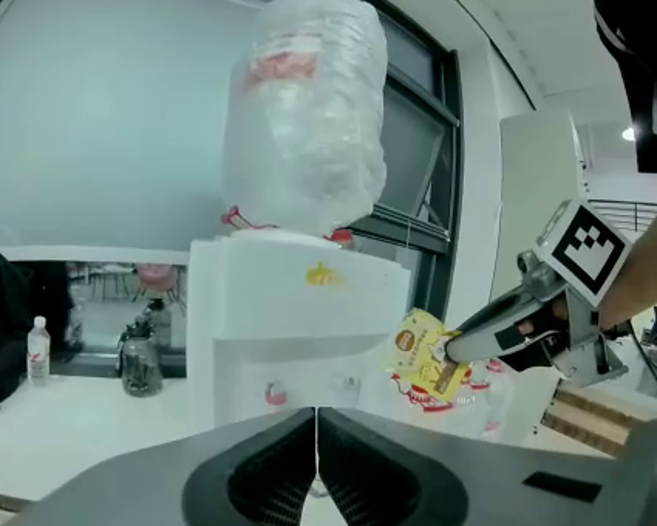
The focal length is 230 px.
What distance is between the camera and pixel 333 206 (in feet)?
1.09

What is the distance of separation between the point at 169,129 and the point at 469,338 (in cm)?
105.5

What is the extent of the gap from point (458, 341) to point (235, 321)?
0.23m

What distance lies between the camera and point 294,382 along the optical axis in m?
0.30

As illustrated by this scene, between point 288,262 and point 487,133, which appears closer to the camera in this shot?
point 288,262

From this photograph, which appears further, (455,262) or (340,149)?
(455,262)

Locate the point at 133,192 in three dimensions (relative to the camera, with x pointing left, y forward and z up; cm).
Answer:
(67.7, 66.8, 27.1)

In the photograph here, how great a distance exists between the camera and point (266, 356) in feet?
0.88

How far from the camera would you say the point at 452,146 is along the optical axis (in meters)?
1.48

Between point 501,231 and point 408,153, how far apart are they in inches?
28.25

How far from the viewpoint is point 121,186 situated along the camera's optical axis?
0.64 meters

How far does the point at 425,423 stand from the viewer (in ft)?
1.90

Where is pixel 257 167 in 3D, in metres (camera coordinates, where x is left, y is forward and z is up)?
(0.097, 0.312, 0.135)

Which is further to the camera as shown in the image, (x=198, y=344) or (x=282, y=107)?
(x=282, y=107)

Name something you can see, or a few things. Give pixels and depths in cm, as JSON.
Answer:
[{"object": "packet", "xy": [425, 353], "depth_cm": 23.3}]

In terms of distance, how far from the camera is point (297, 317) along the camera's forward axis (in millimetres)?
266

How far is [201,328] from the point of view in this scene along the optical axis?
212 mm

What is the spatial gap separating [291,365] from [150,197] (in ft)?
2.64
